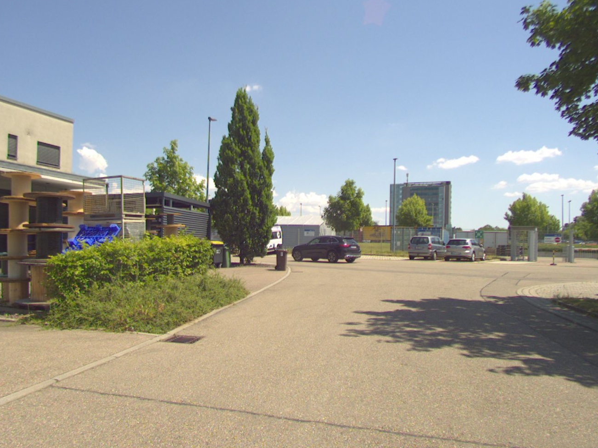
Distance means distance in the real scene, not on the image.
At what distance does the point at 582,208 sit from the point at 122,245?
86143 mm

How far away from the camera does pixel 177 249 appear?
10.9 meters

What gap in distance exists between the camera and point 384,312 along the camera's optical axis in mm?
9441

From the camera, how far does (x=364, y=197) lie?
37989 millimetres

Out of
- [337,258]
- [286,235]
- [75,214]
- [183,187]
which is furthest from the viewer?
[286,235]

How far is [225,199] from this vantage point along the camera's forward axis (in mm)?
23668

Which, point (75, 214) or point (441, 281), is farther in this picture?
point (441, 281)

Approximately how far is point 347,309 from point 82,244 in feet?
18.0

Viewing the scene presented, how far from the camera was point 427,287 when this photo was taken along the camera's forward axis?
14440 millimetres

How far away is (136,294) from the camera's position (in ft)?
27.2

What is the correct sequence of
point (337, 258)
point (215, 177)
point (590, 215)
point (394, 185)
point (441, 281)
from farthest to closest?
point (590, 215) → point (394, 185) → point (337, 258) → point (215, 177) → point (441, 281)

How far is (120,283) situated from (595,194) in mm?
86722

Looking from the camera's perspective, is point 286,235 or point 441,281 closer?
point 441,281

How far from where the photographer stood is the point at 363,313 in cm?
925

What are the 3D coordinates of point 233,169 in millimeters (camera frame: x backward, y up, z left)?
(-23540, 2713, 3409)

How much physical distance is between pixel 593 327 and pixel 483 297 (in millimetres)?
4091

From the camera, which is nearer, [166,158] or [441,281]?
[441,281]

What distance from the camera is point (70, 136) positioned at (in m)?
27.9

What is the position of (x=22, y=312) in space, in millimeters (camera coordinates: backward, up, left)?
(-8508, -1686, 5439)

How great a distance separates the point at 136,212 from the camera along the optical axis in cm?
1094

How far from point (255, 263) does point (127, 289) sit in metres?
18.7

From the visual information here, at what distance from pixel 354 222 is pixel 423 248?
26.3ft

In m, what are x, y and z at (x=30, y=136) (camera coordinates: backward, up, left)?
(-25.07, 4.89, 15.41)
